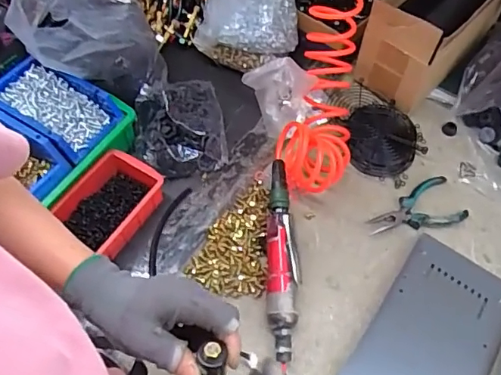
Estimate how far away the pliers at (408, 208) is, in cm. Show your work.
Opposite edges: (373, 231), (446, 181)
Physical size parallel to the image plane ≈ 12.8 cm
Apparent size = √((446 - 373)² + (231 - 181)²) = 88 px
Focal length ≈ 500 px
Distance from the camera = focal length × physical size / apparent size = 500 × 12.8 / 88 = 72.7 cm
